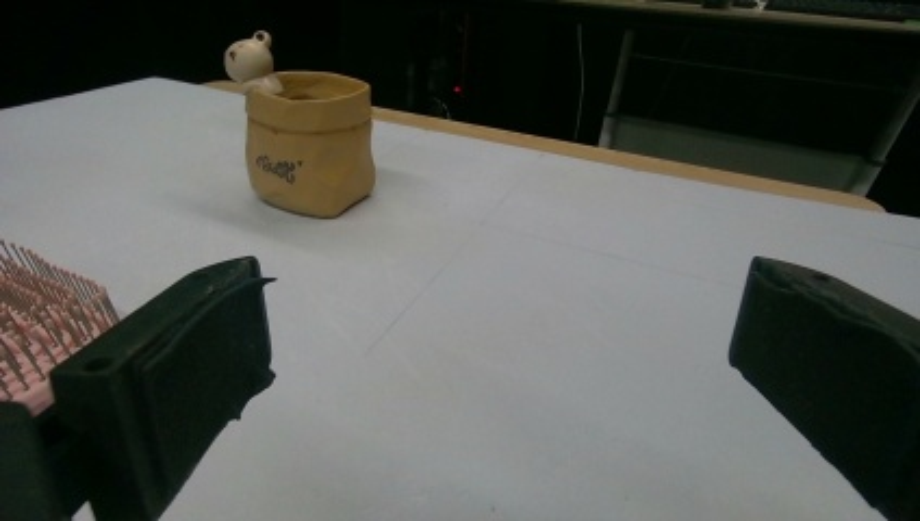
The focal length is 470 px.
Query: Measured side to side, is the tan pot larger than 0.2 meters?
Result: no
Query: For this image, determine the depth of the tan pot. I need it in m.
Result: Maybe 0.282 meters.
